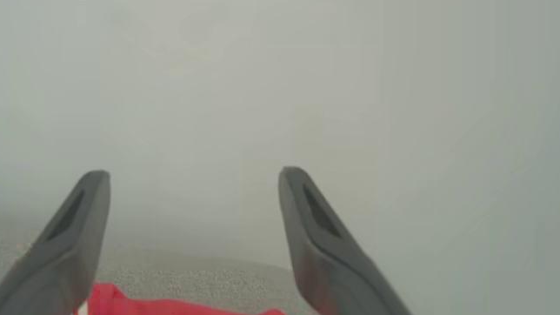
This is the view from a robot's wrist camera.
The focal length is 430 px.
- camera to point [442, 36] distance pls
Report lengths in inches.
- 15.3 inches
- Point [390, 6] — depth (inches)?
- 14.4 inches
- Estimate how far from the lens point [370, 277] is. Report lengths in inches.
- 3.2 inches
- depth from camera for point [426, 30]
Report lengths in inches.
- 15.0 inches
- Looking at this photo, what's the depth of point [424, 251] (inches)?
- 20.1 inches
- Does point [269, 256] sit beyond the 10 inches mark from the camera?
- yes
